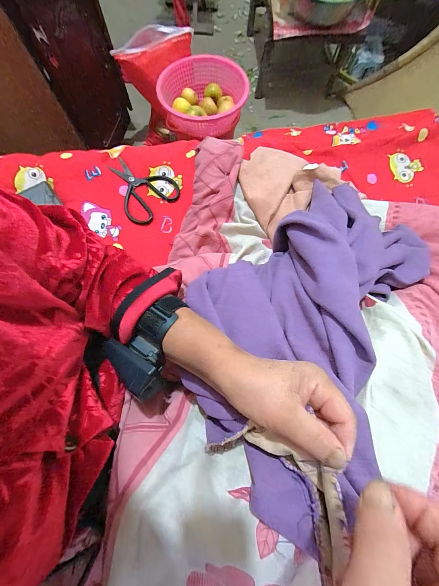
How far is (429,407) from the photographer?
0.257m

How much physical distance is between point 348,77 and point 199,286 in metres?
1.740

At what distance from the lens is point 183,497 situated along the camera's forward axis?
215 mm

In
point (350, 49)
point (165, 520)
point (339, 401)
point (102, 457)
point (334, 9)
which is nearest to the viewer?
point (339, 401)

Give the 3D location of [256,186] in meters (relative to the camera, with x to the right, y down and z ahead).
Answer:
(0.070, -0.200, 0.462)

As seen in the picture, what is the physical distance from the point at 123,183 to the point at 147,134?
2.796ft

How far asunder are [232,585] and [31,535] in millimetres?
166

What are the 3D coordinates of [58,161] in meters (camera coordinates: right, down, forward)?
(-0.349, -0.286, 0.531)

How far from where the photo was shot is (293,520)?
19.3 cm

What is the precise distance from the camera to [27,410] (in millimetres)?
189

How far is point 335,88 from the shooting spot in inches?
54.54

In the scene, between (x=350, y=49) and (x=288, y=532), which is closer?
(x=288, y=532)

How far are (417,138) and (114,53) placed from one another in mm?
1022

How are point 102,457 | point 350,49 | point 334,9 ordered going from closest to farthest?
point 102,457
point 334,9
point 350,49

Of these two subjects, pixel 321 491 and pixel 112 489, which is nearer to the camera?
pixel 321 491

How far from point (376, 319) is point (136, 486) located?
0.326 meters

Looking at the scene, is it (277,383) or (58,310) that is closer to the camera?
(277,383)

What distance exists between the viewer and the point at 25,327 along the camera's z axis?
0.634ft

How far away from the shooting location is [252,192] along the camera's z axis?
46.2cm

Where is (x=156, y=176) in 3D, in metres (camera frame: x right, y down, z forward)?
(-0.134, -0.246, 0.519)

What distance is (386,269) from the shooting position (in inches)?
13.99

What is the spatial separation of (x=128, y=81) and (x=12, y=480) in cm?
135.8

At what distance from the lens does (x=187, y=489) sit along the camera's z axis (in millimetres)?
216
